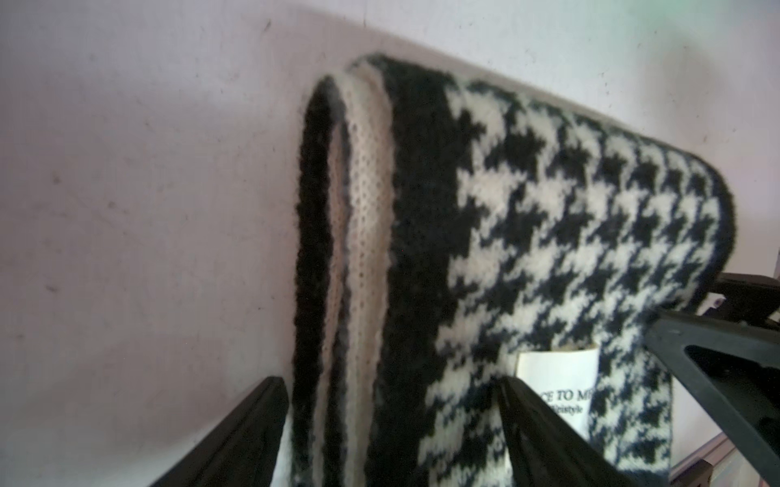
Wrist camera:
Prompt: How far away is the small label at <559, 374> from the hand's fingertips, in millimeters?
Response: 65 mm

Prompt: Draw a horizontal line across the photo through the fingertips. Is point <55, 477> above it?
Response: no

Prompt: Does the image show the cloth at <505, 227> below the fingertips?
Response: no

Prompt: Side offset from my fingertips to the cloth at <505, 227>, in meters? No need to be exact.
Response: right: 0.03 m

